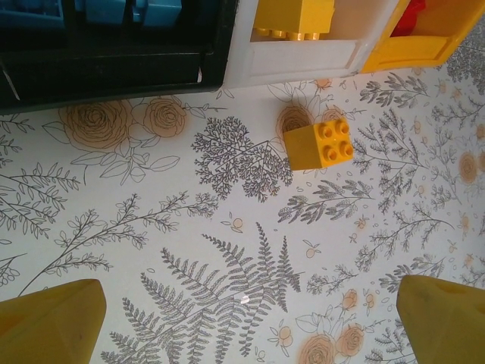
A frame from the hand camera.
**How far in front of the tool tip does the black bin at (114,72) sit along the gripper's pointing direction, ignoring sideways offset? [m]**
approximately 0.078 m

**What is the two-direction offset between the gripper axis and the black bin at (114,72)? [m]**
0.064 m left, then 0.058 m up

